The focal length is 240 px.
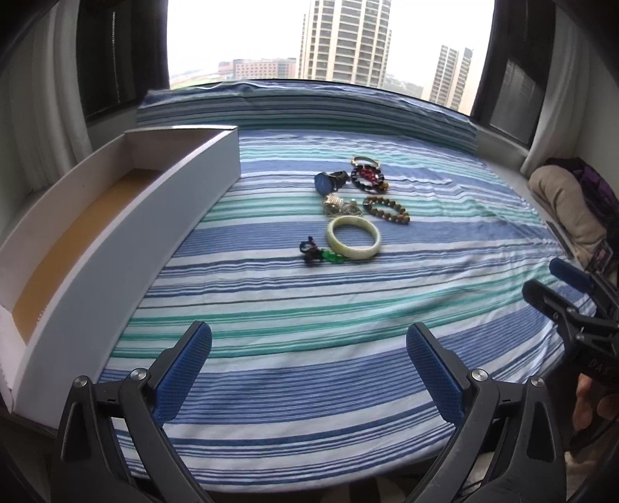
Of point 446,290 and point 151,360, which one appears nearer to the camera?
point 151,360

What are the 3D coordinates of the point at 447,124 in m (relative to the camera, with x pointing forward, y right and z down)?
(0.654, 0.504, -0.471)

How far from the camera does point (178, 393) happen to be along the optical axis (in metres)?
0.073

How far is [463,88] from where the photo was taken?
0.691 meters

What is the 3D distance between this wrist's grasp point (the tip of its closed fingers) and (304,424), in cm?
11.9

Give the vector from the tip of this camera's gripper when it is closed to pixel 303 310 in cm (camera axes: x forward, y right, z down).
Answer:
(11.9, -0.4, 2.3)

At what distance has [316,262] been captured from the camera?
295 millimetres

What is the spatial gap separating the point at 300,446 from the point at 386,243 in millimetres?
279

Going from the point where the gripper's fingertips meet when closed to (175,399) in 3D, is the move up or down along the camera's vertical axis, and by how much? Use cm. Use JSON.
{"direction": "down", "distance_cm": 2.1}

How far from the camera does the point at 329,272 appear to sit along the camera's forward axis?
0.939 feet

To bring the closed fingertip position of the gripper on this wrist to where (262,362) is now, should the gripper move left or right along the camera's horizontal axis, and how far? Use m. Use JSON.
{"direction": "left", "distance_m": 0.042}

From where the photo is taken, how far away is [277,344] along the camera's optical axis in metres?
0.221

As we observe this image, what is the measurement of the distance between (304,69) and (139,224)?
2.530ft

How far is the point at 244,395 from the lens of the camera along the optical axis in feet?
0.600

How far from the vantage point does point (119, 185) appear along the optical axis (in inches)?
15.32

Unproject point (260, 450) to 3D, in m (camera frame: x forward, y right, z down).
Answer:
(0.149, -0.040, 0.164)

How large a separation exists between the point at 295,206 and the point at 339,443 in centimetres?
32.2

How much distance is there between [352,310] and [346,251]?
0.080 m

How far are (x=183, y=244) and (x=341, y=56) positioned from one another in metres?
0.811

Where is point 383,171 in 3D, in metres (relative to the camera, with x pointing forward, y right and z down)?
(0.484, 0.168, -0.185)

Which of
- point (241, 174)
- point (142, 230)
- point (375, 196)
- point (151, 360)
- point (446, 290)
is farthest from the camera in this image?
point (241, 174)

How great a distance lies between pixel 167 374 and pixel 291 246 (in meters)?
0.250

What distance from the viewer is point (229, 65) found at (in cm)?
59.0

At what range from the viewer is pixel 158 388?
0.200 ft

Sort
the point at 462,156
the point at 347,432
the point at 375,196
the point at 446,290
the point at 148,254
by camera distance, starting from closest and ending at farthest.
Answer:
the point at 347,432, the point at 148,254, the point at 446,290, the point at 375,196, the point at 462,156

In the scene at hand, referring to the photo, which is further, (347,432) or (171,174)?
(171,174)
